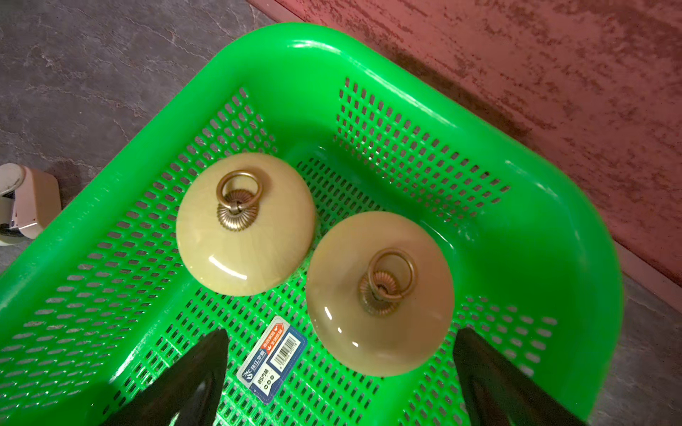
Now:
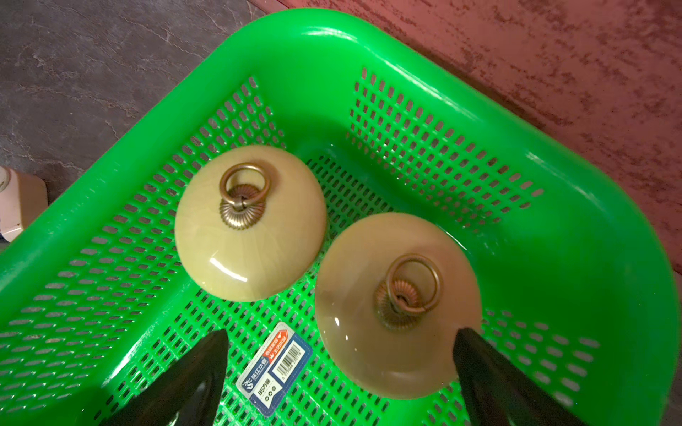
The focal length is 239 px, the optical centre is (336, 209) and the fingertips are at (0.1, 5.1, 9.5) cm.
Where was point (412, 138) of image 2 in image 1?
[394, 141]
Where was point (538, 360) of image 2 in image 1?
[508, 338]
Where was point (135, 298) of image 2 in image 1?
[138, 298]
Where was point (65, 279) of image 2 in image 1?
[74, 282]
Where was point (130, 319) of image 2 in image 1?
[134, 318]
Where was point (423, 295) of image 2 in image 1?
[400, 283]
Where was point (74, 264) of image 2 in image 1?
[82, 268]
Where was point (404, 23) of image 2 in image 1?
[401, 30]
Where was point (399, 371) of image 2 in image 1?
[383, 352]
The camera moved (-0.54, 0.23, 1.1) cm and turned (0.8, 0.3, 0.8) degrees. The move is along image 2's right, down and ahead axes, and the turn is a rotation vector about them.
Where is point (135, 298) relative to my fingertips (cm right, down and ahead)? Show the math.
In image 1: (138, 298)
Lens distortion: small
With the camera's turn undone = (138, 298) rotated by (-0.8, -0.3, -0.8) degrees = (136, 305)
Disparity in y = 305 - 298 = 7 px, too small to triangulate
Estimated depth ≈ 17.9 cm
Right of the camera ≈ -15.1 cm
Down from the camera ≈ 6.2 cm
Offset = (right, down, depth) - fingertips = (-15.1, 6.2, 17.9) - (0.1, 5.1, 9.5) = (-15.2, 1.1, 8.4) cm
Is that point where the fingertips would close? no
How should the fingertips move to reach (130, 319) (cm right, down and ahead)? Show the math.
In image 1: (134, 318)
Lens distortion: small
With the camera's turn undone = (134, 318) rotated by (-0.8, -0.3, -0.8) degrees = (132, 325)
Disparity in y = 325 - 319 = 6 px, too small to triangulate
Estimated depth ≈ 18.6 cm
Right of the camera ≈ -16.0 cm
Down from the camera ≈ 8.0 cm
Offset = (right, down, depth) - fingertips = (-16.0, 8.0, 18.6) - (0.1, 5.1, 9.5) = (-16.1, 2.9, 9.1) cm
Is that point where the fingertips would close? no
